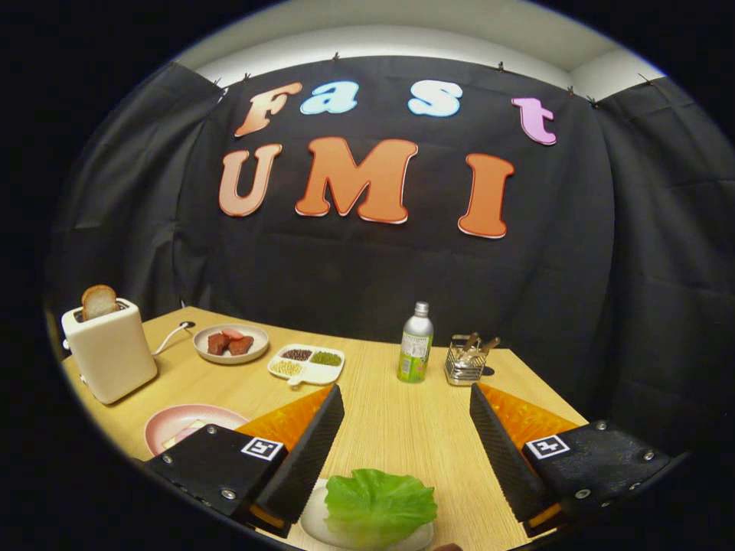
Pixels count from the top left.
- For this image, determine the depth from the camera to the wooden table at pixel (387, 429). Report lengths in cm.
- about 32.0 cm
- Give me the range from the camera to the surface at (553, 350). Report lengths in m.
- about 0.691 m
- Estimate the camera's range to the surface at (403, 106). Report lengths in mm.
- about 713 mm
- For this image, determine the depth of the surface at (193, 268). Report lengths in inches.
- about 38.9 in
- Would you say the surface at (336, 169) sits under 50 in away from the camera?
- yes
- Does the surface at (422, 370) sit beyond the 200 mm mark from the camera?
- yes
